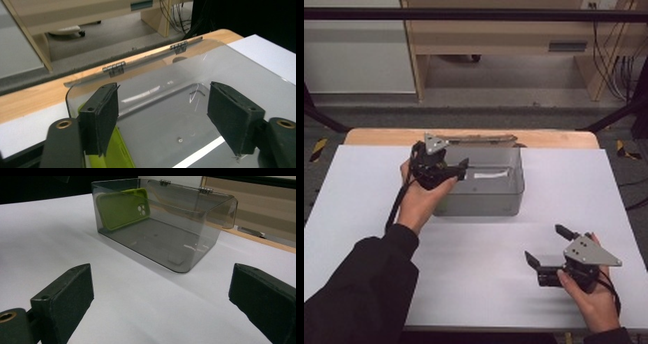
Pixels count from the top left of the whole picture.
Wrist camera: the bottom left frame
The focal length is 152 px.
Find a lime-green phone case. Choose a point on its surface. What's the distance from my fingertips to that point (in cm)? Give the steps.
Where the fingertips would meet: at (159, 268), depth: about 11.2 cm
Lime-green phone case: at (122, 209), depth: about 25.2 cm
Forward = object depth - fingertip depth = 25.2 - 11.2 = 14.0 cm
Right of the fingertips: about -5.1 cm
Down from the fingertips: about -9.0 cm
Total distance = sqrt(forward^2 + right^2 + down^2) = sqrt(14.0^2 + (-5.1)^2 + (-9.0)^2) = 17.4 cm
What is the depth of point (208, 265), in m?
0.263
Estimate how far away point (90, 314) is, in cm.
16.8
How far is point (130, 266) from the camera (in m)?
0.245
